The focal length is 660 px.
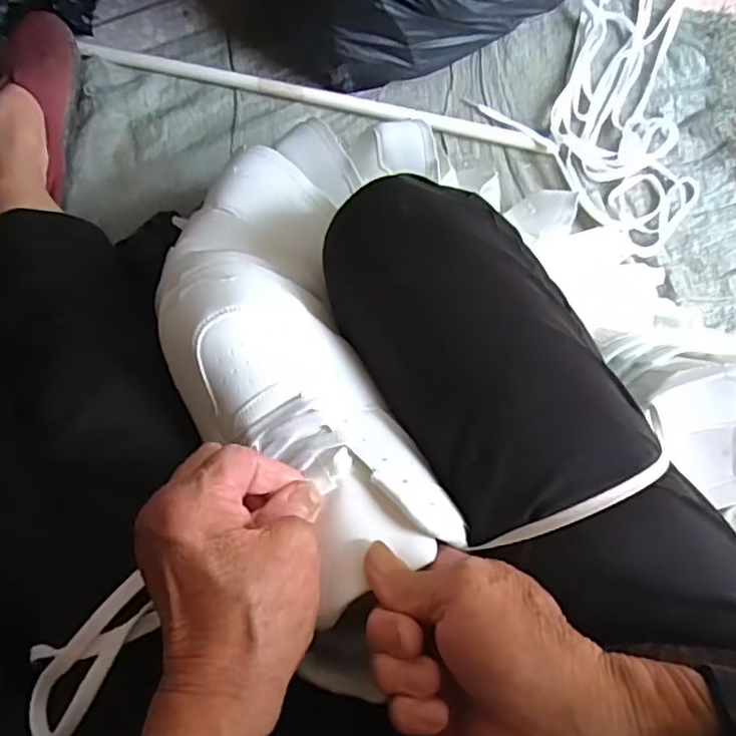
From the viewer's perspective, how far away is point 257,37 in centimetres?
79.7

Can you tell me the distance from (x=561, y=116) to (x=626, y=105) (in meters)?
0.081

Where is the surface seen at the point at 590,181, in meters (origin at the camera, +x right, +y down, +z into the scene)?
(0.262, -0.219, 0.776)

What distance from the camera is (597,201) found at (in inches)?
30.51

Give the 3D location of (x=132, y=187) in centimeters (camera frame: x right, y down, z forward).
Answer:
(-28.9, -22.2, 80.7)

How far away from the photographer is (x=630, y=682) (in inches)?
9.06

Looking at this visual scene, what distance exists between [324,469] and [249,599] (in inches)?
3.58

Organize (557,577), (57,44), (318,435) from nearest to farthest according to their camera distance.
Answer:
(557,577), (318,435), (57,44)

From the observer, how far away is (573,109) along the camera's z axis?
0.793 metres

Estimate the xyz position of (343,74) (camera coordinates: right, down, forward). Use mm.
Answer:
(-28, -339, 759)

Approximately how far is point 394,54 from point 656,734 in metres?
0.695

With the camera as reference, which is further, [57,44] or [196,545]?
[57,44]

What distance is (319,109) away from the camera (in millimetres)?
798

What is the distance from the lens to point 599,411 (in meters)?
0.344

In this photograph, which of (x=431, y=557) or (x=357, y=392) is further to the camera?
(x=357, y=392)

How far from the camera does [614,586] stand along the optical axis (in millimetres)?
307

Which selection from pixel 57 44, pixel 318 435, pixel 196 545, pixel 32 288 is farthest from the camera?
pixel 57 44

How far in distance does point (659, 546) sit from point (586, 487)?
0.138 feet

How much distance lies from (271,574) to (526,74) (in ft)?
2.418

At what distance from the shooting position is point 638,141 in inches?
30.83

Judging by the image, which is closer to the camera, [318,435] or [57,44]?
[318,435]

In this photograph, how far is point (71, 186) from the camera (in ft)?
2.651

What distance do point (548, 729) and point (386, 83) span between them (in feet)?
2.399
